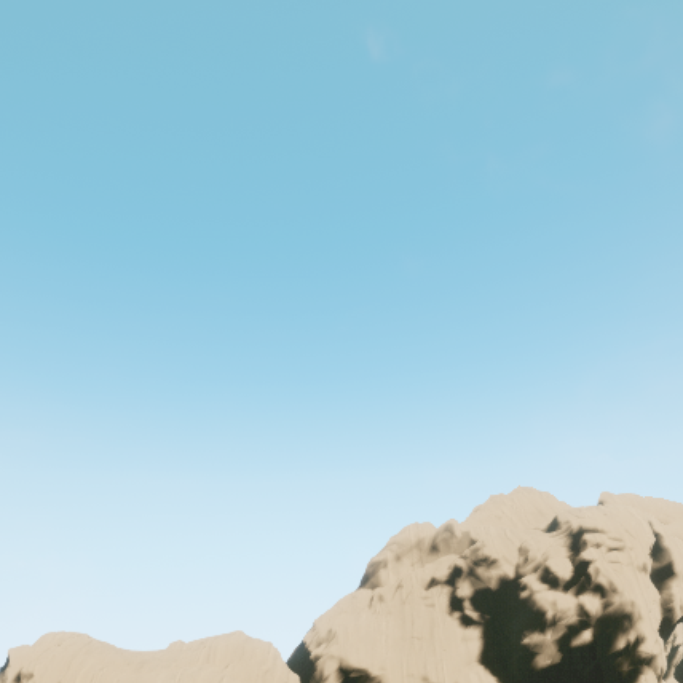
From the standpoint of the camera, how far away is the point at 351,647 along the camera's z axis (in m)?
54.2

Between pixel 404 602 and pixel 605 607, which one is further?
pixel 404 602

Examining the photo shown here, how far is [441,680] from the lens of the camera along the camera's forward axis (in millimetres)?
50763

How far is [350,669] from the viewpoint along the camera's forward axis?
171ft

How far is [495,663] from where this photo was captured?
51.3 metres

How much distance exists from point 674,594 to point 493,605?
57.2ft

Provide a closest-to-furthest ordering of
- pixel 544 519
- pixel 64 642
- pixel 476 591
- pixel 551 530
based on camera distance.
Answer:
pixel 64 642
pixel 476 591
pixel 551 530
pixel 544 519

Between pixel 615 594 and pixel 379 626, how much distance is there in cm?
2413

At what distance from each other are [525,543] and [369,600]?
1994 cm

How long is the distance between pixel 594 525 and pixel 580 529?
73.0 inches

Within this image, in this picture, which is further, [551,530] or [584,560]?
[551,530]

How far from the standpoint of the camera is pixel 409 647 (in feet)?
177

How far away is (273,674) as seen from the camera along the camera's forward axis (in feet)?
170

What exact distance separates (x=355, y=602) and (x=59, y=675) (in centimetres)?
3277

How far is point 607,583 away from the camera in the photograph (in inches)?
1951

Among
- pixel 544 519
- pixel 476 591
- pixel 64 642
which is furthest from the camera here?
pixel 544 519

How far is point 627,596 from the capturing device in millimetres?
47999

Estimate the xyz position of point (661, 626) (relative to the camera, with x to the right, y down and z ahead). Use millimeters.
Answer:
(31380, 28694, 51619)

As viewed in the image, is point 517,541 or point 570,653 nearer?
point 570,653

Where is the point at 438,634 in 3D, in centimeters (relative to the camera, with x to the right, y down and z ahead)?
(1023, 3229, 5517)

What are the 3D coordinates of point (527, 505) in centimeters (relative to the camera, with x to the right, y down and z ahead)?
(2750, 2532, 7757)

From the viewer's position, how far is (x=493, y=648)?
2074 inches

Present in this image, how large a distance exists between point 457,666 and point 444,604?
6.91 metres
